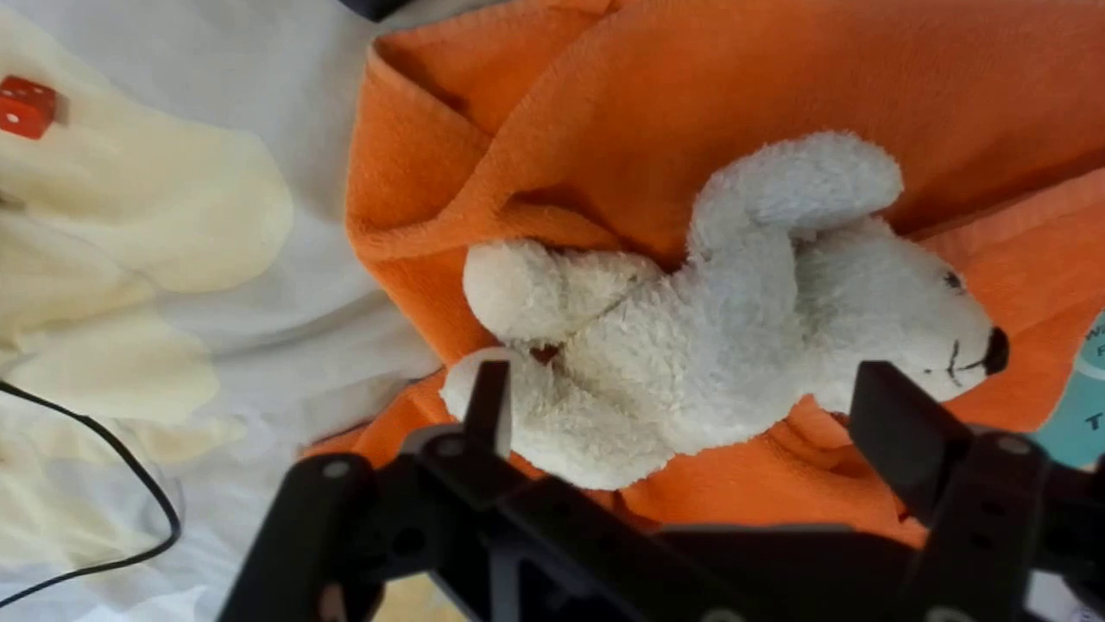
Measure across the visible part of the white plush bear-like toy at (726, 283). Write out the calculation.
True size ≈ 9.4 cm
Edges: (700, 191), (769, 428)
Apparent size = √((769 − 700)² + (428 − 191)²) = 247 px
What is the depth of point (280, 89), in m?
0.250
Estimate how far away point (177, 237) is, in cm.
28.2
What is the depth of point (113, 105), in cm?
25.0
